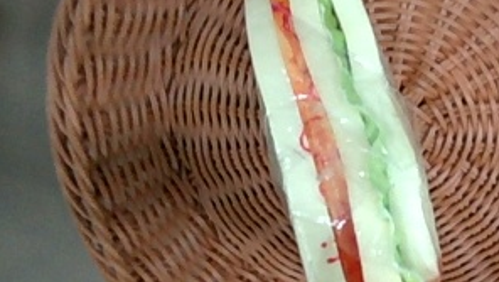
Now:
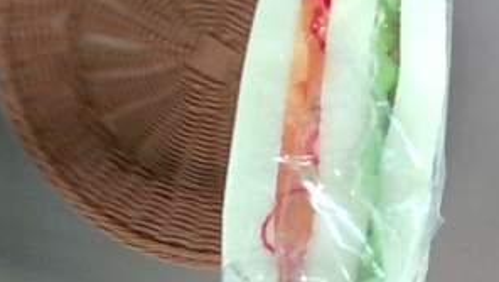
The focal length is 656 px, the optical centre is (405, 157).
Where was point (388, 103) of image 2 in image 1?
moved
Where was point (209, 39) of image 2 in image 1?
hidden
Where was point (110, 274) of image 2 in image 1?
out of view
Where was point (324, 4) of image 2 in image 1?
moved
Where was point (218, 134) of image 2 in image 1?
hidden
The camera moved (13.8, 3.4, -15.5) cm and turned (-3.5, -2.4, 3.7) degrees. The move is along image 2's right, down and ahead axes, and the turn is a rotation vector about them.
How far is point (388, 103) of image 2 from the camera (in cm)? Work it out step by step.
Match in image 1: it moved, so can't triangulate
Depth ≈ 13.5 cm
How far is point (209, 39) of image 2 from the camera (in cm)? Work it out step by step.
Match in image 1: hidden, so can't triangulate
Depth ≈ 46.1 cm
